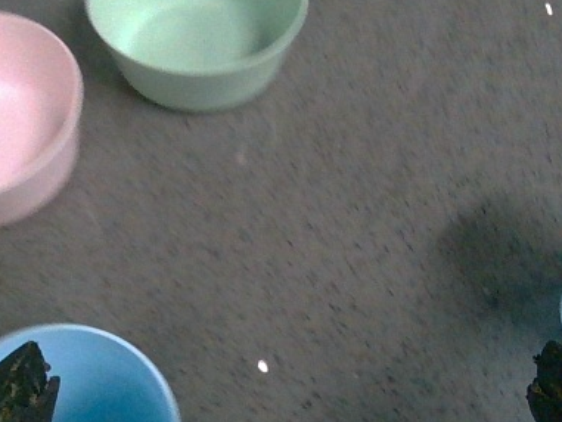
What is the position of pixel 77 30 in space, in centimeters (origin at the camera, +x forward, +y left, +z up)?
(35.8, 12.7, 11.2)

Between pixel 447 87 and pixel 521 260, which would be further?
pixel 447 87

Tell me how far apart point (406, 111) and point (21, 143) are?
0.711 ft

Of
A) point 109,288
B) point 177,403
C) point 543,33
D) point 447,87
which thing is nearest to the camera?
point 177,403

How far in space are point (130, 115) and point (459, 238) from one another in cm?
18.9

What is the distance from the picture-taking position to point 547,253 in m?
0.309

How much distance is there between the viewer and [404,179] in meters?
0.324

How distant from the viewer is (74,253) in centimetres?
28.2

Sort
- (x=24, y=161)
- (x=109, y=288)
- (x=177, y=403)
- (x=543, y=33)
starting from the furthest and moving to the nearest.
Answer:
(x=543, y=33) > (x=24, y=161) > (x=109, y=288) > (x=177, y=403)

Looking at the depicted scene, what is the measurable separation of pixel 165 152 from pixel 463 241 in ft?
0.533

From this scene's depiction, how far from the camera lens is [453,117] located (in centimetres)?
35.0

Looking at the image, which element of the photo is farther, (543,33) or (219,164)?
(543,33)

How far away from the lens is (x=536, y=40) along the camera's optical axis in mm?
390

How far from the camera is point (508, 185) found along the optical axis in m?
0.329

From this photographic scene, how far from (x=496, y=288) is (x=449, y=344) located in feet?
0.132

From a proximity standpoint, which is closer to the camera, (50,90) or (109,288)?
(109,288)

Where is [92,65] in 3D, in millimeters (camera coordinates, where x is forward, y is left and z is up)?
(344, 113, 87)

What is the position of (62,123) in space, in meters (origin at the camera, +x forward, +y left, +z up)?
(0.298, 0.114, 0.046)

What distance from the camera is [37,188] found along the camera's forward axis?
0.268 metres

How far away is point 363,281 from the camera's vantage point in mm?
290

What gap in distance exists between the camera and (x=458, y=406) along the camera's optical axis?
26.4cm

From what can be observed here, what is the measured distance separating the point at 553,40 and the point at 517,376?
0.747ft

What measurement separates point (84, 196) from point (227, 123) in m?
0.090
